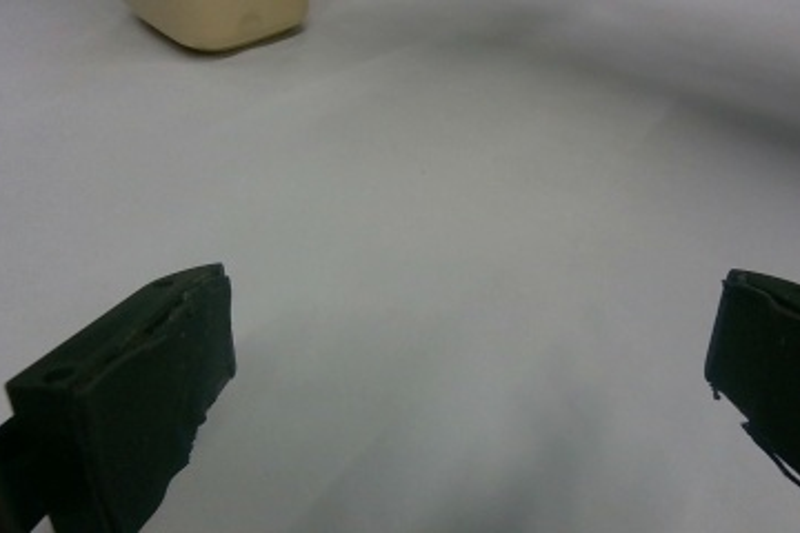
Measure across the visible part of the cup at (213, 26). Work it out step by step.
Physical size ≈ 7.4 cm
Edge pixels: (152, 26), (296, 26)
Apparent size = 296 - 152 = 144 px
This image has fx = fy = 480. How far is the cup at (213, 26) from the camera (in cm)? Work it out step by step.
Depth = focal length × physical size / apparent size = 480 × 7.4 / 144 = 24.7 cm
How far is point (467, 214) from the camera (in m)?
0.201
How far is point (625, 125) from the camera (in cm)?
26.2
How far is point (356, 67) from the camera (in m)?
0.268
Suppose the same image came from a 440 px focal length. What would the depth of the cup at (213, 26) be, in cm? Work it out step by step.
Depth = focal length × physical size / apparent size = 440 × 7.4 / 144 = 22.6 cm
